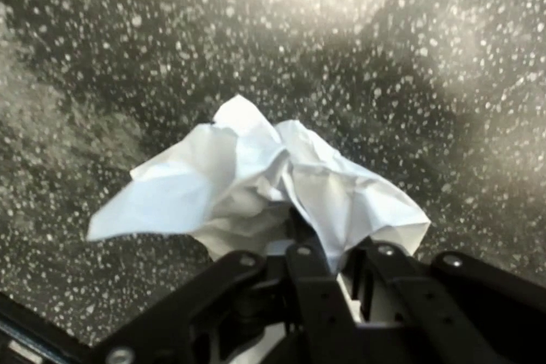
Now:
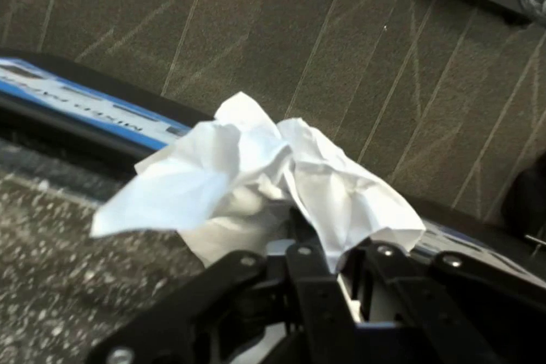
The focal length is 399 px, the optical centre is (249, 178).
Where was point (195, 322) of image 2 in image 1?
on the gripper
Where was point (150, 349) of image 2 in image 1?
on the gripper
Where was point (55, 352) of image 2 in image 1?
out of view
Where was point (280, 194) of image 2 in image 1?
moved
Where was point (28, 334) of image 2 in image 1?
out of view
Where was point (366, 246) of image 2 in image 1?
on the gripper
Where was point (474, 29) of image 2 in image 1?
out of view
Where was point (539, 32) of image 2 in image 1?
out of view
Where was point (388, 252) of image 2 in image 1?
on the gripper
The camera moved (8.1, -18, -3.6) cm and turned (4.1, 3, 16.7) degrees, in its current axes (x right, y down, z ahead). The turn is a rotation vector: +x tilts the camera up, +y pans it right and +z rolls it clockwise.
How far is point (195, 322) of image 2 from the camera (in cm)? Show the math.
Match in image 1: it moves with the camera, so can't triangulate
Depth: about 9.4 cm
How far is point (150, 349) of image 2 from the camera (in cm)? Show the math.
Match in image 1: it moves with the camera, so can't triangulate
Depth: about 8.5 cm
